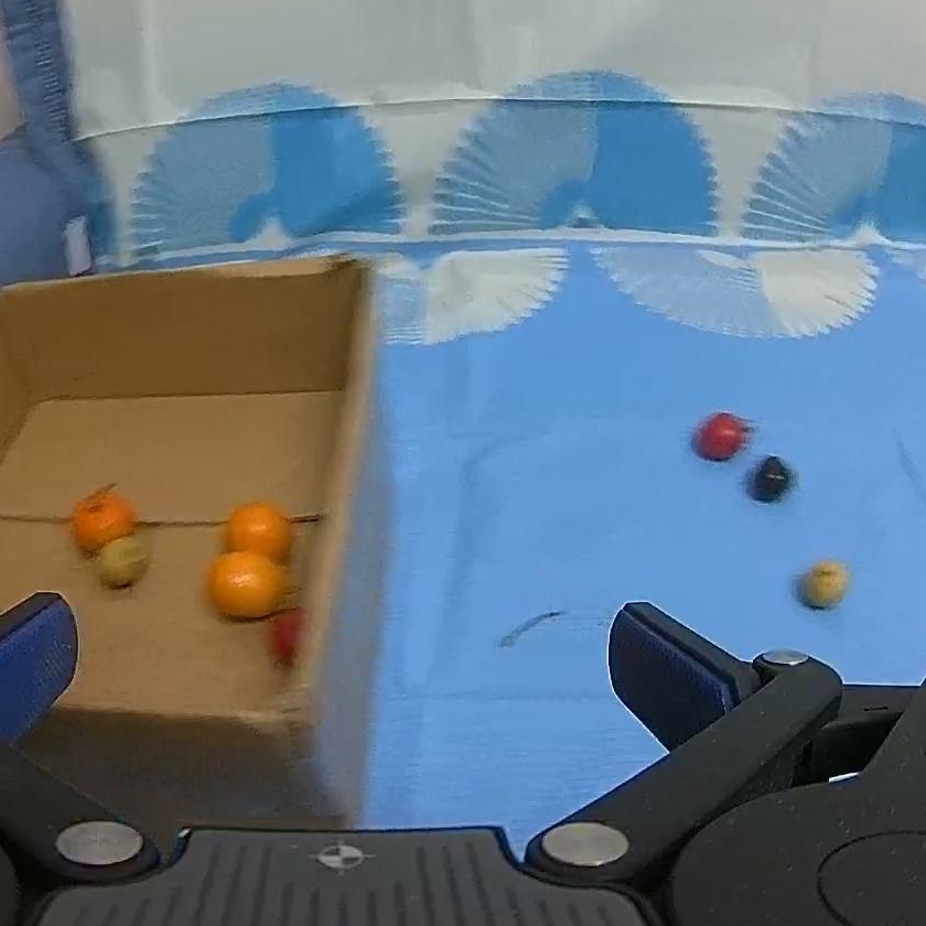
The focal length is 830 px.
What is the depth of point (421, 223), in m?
0.764
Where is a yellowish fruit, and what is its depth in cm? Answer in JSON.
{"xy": [121, 559], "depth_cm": 46.1}
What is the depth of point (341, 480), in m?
0.361
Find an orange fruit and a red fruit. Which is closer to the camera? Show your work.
Orange fruit: pixel (256, 525), depth ~ 44.6 cm
Red fruit: pixel (722, 434), depth ~ 50.5 cm
Depths: 44.6 < 50.5
Answer: orange fruit
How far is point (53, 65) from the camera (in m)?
0.760
